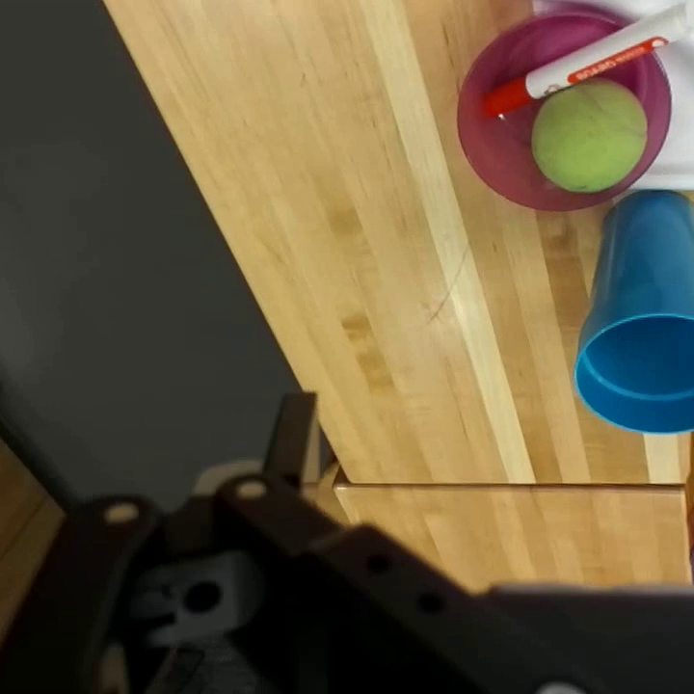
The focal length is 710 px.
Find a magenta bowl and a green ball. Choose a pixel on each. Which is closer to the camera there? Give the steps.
Magenta bowl: pixel (491, 145), depth ≈ 44.5 cm
Green ball: pixel (589, 134), depth ≈ 39.0 cm
Depths: 39.0 < 44.5
Answer: green ball
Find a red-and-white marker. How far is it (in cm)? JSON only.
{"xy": [598, 57], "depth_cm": 36.6}
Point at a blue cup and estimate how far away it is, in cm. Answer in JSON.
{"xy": [661, 279], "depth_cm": 38.6}
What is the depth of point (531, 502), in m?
0.70
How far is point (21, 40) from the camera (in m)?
1.55
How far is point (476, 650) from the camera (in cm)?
7.3
